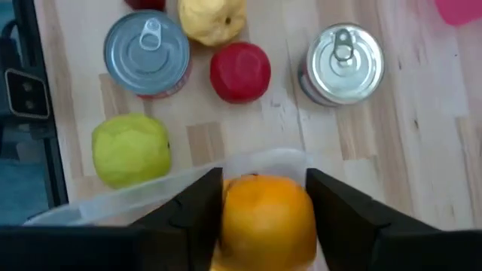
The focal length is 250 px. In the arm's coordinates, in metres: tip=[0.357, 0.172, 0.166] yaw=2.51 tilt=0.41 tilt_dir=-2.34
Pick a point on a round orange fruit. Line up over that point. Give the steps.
Round orange fruit: pixel (266, 220)
Where the gripper would land: (264, 177)
Error right in the image ≈ -0.003 m
Error up in the image ≈ -0.012 m
Image right, in the arm's axes = (cos(yaw), sin(yaw)) = (cos(2.51), sin(2.51)) = (-0.807, 0.590)
Image up, in the arm's axes = (-sin(yaw), cos(yaw)) = (-0.590, -0.807)
Move = error right × image right + error up × image up = -0.003 × (-0.807, 0.590) + (-0.012) × (-0.590, -0.807) = (0.010, 0.008) m
Target = tip + move = (0.357, 0.172) + (0.010, 0.008) = (0.367, 0.180) m
Distance to move = √(0.010² + 0.008²) = 0.013 m
Lined up before the move (within 0.02 m)? 0.013 < 0.02, so yes
